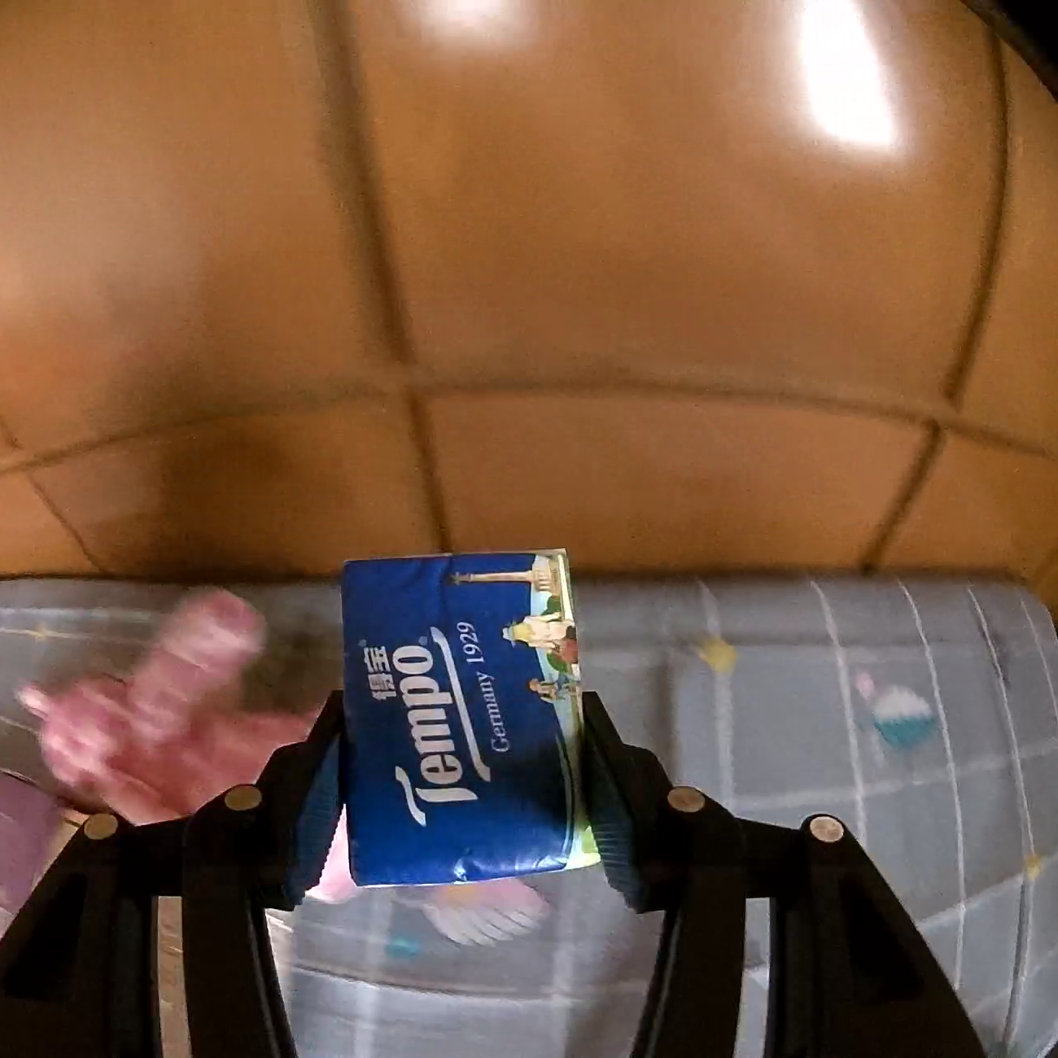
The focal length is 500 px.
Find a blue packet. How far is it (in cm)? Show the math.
Pixel: (462, 692)
Edges: (346, 726), (581, 708)
Span in the image = sqrt((581 - 346)^2 + (726 - 708)^2) = 236 px
Actual span: about 5.0 cm
Depth = focal length * actual span / span in the image = 500 * 5.0 / 236 = 10.6 cm
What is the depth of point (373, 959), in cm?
20.6
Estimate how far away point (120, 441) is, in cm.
29.3
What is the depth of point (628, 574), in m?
0.358
